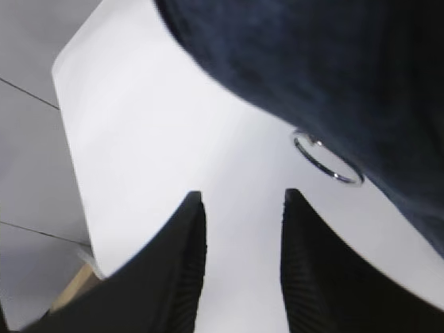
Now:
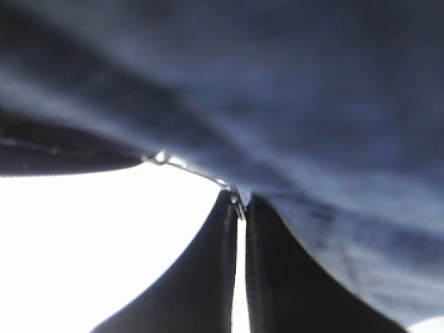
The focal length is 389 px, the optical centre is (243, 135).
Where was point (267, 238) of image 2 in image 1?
on the gripper
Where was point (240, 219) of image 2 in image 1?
moved
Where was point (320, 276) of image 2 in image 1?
on the gripper
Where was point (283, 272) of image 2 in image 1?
on the gripper
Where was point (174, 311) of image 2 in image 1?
on the gripper
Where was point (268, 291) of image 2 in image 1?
on the gripper
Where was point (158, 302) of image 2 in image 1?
on the gripper
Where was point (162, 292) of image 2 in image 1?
on the gripper
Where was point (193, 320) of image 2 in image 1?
on the gripper
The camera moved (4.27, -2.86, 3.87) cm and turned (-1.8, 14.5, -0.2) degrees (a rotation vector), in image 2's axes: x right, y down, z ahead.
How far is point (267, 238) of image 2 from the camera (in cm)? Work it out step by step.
Match in image 1: it moves with the camera, so can't triangulate
Estimated depth ~ 9.0 cm
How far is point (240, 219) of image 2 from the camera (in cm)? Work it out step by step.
Match in image 1: it moved, so can't triangulate
Estimated depth ~ 10.6 cm
